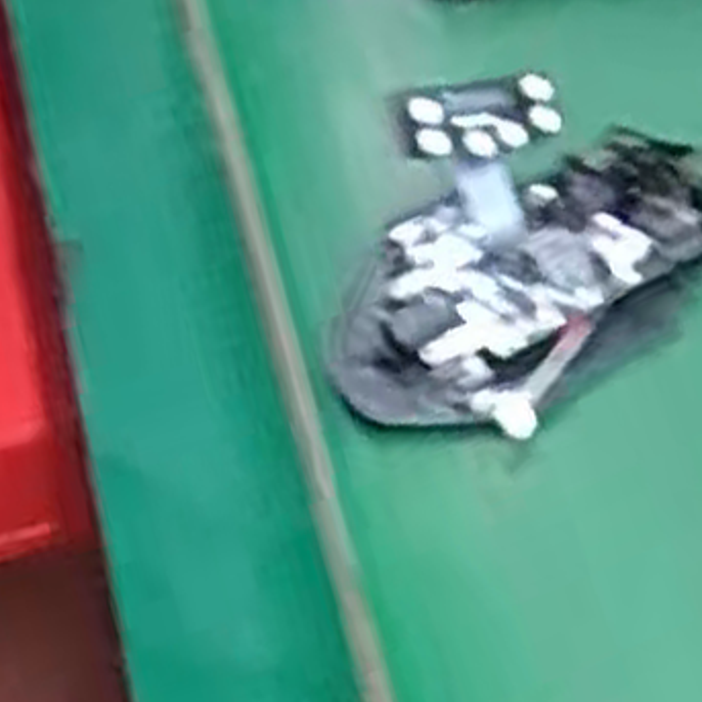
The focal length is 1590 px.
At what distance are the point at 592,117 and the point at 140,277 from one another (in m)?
0.135

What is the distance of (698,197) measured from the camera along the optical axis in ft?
1.433

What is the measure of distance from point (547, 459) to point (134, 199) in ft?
0.501

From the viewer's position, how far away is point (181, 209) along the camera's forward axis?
1.552 feet

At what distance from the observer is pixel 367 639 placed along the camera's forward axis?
0.382m

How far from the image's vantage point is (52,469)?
2.611ft

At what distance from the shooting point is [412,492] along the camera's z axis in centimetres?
40.7

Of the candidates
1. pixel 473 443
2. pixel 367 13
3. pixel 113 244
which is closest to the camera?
pixel 473 443

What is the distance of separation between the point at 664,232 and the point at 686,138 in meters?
0.037

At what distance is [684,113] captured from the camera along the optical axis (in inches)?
18.05

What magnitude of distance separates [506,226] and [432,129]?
0.036 meters

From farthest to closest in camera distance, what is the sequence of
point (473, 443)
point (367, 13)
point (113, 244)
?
point (367, 13), point (113, 244), point (473, 443)

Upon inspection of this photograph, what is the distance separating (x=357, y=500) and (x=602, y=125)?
0.132 meters

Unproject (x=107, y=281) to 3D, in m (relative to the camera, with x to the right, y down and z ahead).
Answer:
(-0.069, -0.019, 0.467)

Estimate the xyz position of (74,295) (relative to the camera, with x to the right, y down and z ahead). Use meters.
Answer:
(-0.079, -0.015, 0.471)

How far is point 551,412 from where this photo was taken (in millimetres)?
414

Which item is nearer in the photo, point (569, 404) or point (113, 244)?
point (569, 404)

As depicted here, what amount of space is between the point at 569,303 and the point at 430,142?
0.056 m

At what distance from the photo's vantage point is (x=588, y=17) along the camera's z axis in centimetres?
50.6

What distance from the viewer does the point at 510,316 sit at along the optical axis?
426 millimetres

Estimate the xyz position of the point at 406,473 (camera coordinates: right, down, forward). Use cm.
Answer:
(1.4, 3.2, 41.0)

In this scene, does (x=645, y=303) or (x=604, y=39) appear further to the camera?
(x=604, y=39)

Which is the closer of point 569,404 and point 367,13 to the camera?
point 569,404
